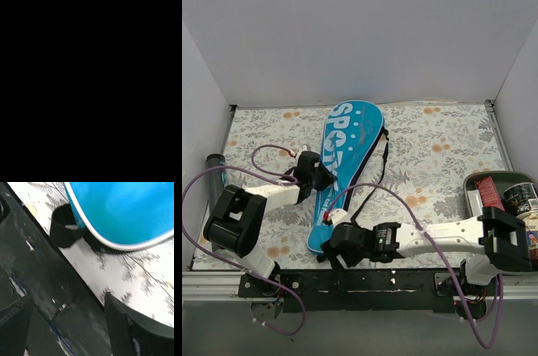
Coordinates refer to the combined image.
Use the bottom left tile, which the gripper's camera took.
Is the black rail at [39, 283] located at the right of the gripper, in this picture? no
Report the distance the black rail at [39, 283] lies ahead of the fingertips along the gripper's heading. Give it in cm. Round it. 3 cm
